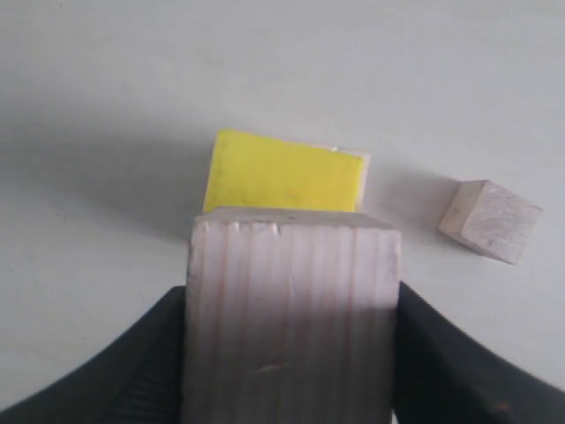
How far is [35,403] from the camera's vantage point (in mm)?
64

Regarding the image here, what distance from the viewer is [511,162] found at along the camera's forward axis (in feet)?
1.026

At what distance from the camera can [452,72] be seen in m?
0.316

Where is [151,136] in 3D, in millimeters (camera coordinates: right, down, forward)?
(-95, -43, 319)

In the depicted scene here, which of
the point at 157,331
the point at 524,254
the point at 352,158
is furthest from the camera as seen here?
the point at 524,254

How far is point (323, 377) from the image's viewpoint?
0.073 m

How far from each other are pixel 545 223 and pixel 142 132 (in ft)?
0.969

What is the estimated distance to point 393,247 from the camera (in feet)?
0.322

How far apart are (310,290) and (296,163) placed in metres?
0.087

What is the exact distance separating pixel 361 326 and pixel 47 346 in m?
0.304

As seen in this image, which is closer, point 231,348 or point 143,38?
point 231,348

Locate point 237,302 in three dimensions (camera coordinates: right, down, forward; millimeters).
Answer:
(-9, 23, 95)

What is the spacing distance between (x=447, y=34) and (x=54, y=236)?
1.050ft

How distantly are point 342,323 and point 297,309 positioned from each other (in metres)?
0.010

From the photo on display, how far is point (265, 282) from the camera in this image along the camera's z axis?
0.095 metres

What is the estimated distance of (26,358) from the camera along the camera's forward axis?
0.321m

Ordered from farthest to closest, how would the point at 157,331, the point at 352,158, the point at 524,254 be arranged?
the point at 524,254
the point at 352,158
the point at 157,331

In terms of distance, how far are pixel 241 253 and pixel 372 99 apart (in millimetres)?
249

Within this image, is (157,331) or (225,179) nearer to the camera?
(157,331)

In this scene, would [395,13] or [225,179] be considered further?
[395,13]

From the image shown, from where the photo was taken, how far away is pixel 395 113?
0.317 metres

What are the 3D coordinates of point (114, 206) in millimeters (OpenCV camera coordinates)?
(-122, 8, 319)

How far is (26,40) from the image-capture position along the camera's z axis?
0.321 m
